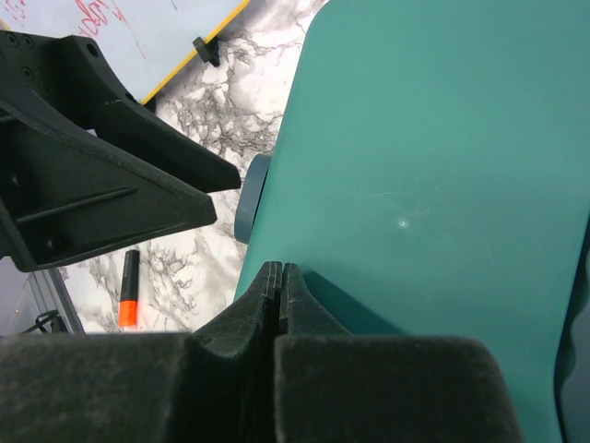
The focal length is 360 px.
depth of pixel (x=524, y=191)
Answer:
11.2 cm
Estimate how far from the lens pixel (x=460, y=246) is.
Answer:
11.8 cm
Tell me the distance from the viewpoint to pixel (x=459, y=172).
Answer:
12.3 cm
